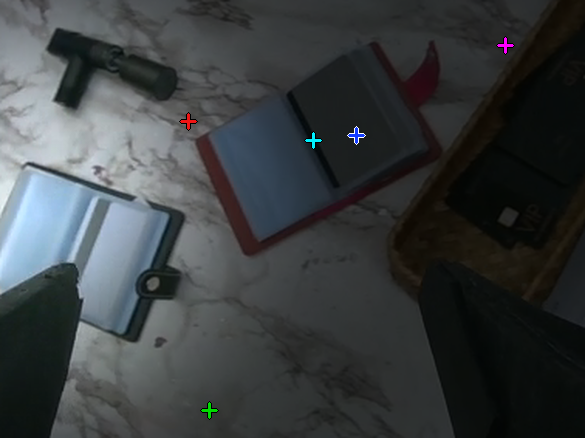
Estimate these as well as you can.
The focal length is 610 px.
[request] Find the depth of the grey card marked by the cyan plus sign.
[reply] 437 millimeters
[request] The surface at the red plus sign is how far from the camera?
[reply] 484 millimeters
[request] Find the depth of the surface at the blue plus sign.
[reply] 425 millimeters
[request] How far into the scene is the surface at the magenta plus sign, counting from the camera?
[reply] 433 millimeters
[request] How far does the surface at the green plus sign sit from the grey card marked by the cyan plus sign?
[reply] 204 millimeters
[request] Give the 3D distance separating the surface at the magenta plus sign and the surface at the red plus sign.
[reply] 246 millimeters
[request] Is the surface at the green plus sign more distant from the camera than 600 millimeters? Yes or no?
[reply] no
